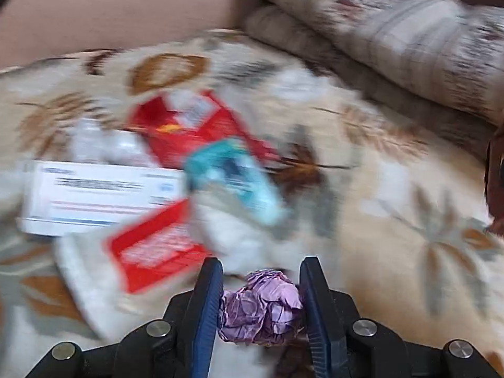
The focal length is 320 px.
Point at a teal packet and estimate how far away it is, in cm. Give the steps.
Position in the image: (235, 178)
Endpoints: (200, 147), (265, 227)
Span in pixels = sqrt((265 - 200)^2 + (227 - 147)^2) = 103 px
True span: about 7.3 cm
Depth = focal length * true span / span in pixels = 320 * 7.3 / 103 = 22.7 cm
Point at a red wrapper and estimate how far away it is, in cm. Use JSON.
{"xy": [190, 131], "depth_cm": 26.2}
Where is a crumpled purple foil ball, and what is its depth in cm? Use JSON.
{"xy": [261, 314], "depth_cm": 9.8}
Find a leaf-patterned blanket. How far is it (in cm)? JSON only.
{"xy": [447, 269], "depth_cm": 24.2}
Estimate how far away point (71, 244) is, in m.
0.17
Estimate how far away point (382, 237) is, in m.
0.26
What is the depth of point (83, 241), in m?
0.18
